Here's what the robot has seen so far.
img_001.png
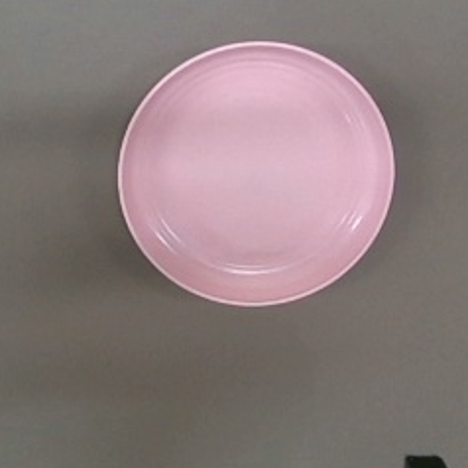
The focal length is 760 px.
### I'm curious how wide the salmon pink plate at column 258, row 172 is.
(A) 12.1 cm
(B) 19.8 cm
B

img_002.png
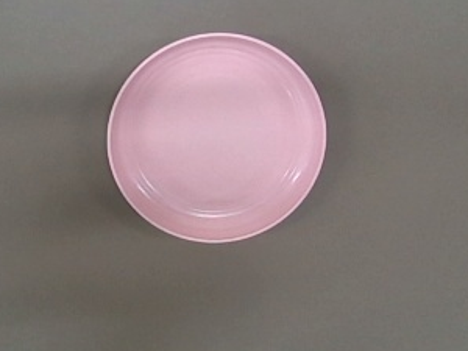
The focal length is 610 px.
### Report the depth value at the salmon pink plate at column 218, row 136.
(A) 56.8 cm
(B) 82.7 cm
A

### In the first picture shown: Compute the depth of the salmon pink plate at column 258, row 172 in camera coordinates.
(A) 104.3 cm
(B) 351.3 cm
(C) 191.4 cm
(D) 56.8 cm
D

